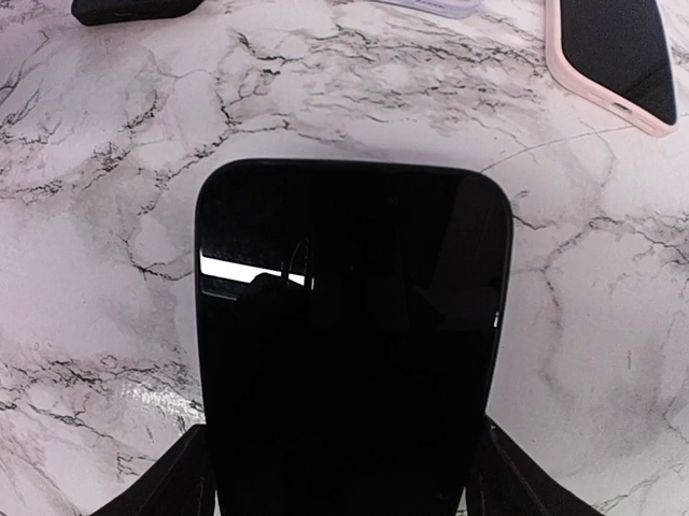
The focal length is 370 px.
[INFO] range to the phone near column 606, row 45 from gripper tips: 0.19 m
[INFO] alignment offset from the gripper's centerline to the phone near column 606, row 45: right by 0.12 m, up by 0.12 m
